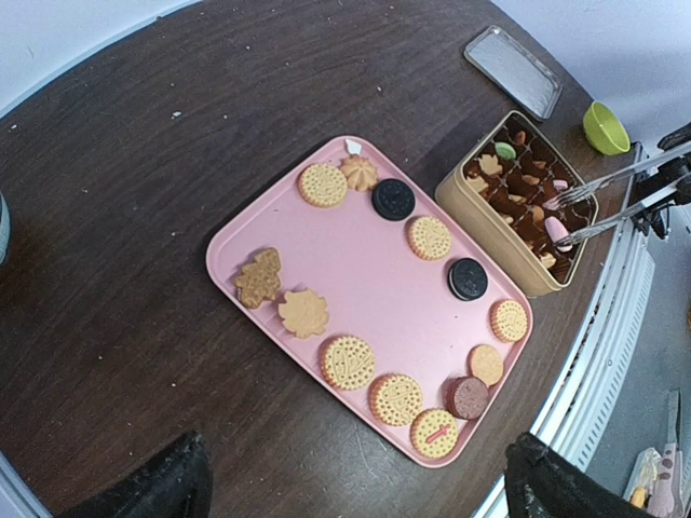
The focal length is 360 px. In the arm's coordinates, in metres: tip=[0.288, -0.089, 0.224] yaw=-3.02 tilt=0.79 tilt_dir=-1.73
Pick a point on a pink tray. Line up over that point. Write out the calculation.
Pink tray: at (390, 297)
Where the gripper would land: (289, 409)
Error right in the image ~ 0.092 m
Error up in the image ~ 0.108 m
Image right, in the arm's axes = (cos(yaw), sin(yaw)) = (cos(-3.02), sin(-3.02)) = (-0.993, -0.121)
Image up, in the arm's axes = (-sin(yaw), cos(yaw)) = (0.121, -0.993)
Move = error right * image right + error up * image up = 0.092 * (-0.993, -0.121) + 0.108 * (0.121, -0.993) = (-0.078, -0.118) m
Target = tip + move = (0.288, -0.089) + (-0.078, -0.118) = (0.210, -0.207) m
Distance to move = sqrt((-0.078)**2 + (-0.118)**2) = 0.141 m
Lined up already (within 0.02 m)? 0.141 >= 0.02, so no
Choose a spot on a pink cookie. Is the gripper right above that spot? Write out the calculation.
Pink cookie: at (555, 227)
Where the gripper would land: (289, 409)
Error right in the image ~ 0.284 m
Error up in the image ~ 0.191 m
Image right, in the arm's axes = (cos(yaw), sin(yaw)) = (cos(-3.02), sin(-3.02)) = (-0.993, -0.121)
Image up, in the arm's axes = (-sin(yaw), cos(yaw)) = (0.121, -0.993)
Move = error right * image right + error up * image up = 0.284 * (-0.993, -0.121) + 0.191 * (0.121, -0.993) = (-0.259, -0.224) m
Target = tip + move = (0.288, -0.089) + (-0.259, -0.224) = (0.029, -0.313) m
Distance to move = sqrt((-0.259)**2 + (-0.224)**2) = 0.342 m
Lined up (within 0.02 m)? 0.342 >= 0.02, so no
